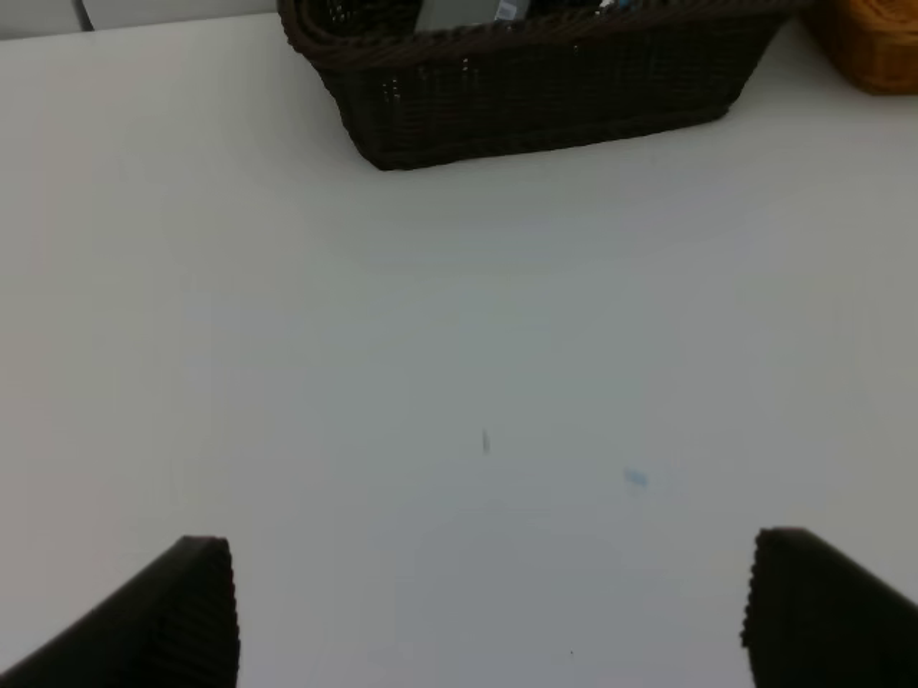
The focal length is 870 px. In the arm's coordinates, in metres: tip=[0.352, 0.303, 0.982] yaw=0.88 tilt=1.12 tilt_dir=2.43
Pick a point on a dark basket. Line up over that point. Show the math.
Dark basket: at (545, 93)
Going straight down, the gripper lands: below the picture
Offset right in the picture ≈ 0.054 m
Offset up in the picture ≈ 0.398 m
Picture right, in the arm's axes = (cos(yaw), sin(yaw)) = (cos(0.88), sin(0.88)) = (0.637, 0.771)
Picture up, in the arm's axes = (-sin(yaw), cos(yaw)) = (-0.771, 0.637)
Move = offset right * picture right + offset up * picture up = 0.054 * (0.637, 0.771) + 0.398 * (-0.771, 0.637) = (-0.272, 0.295) m
New position = tip + move = (0.352, 0.303) + (-0.272, 0.295) = (0.080, 0.598) m
Distance to move = sqrt((-0.272)^2 + 0.295^2) = 0.401 m
Lined up before moving (within 0.02 m)? 0.401 >= 0.02, so no
